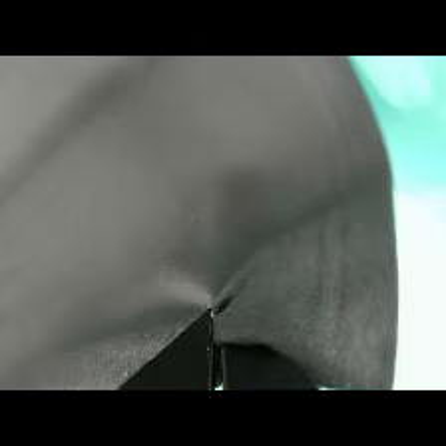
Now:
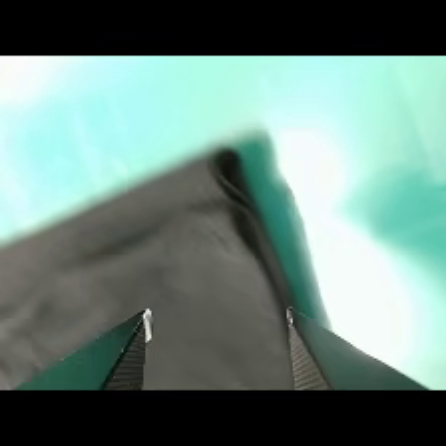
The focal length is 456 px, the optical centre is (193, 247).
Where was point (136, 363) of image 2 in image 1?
on the gripper
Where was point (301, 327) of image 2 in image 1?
on the gripper
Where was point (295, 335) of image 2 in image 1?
on the gripper
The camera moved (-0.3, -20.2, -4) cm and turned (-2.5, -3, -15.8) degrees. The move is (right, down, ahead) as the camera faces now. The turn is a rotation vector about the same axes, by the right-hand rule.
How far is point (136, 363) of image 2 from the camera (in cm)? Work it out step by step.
Same point in image 1: it moves with the camera, so can't triangulate
Depth by eye ≈ 17.7 cm
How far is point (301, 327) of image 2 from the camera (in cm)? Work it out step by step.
Same point in image 1: it moves with the camera, so can't triangulate
Depth by eye ≈ 17.0 cm
